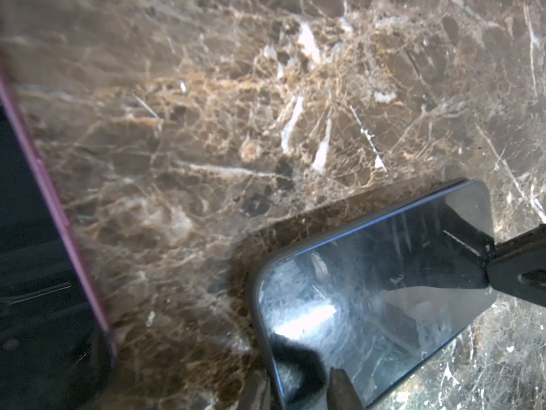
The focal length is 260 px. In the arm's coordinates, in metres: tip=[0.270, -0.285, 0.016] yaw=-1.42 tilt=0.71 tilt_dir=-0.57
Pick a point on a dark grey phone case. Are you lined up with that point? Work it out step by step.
Dark grey phone case: at (254, 293)
Spot straight below the gripper: (296, 389)
Error right in the image ≈ -0.016 m
Error up in the image ≈ 0.033 m
Image right, in the arm's axes = (cos(yaw), sin(yaw)) = (cos(-1.42), sin(-1.42)) = (0.150, -0.989)
Image up, in the arm's axes = (-sin(yaw), cos(yaw)) = (0.989, 0.150)
Move = error right × image right + error up × image up = -0.016 × (0.150, -0.989) + 0.033 × (0.989, 0.150) = (0.030, 0.021) m
Goal = tip + move = (0.270, -0.285) + (0.030, 0.021) = (0.300, -0.264) m
Length of the move = √(0.030² + 0.021²) = 0.037 m
Lined up (within 0.02 m)? 0.037 ≥ 0.02, so no
